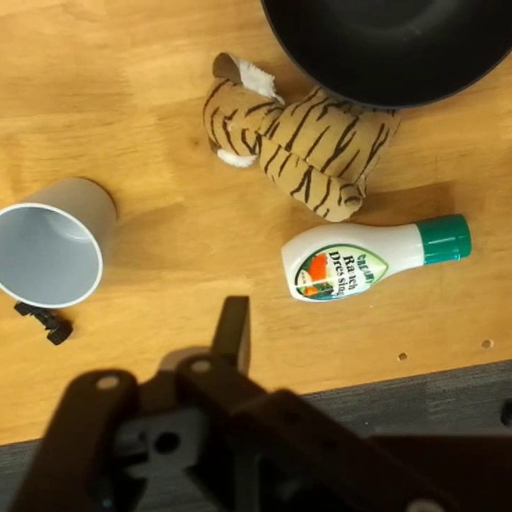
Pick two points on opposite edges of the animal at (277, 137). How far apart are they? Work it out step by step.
Real size ≈ 11.8 cm
Edges: (202, 112), (371, 169)
Size in pixels = √((371 - 202)² + (169 - 112)²) = 178 px
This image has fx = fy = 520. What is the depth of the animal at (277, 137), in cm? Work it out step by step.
Depth = focal length · real size / size in pixels = 520 · 11.8 / 178 = 34.5 cm
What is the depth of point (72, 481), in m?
0.082
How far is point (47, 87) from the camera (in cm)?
38.1
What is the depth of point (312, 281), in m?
0.413
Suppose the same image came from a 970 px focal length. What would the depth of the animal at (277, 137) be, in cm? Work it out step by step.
Depth = focal length · real size / size in pixels = 970 · 11.8 / 178 = 64.3 cm
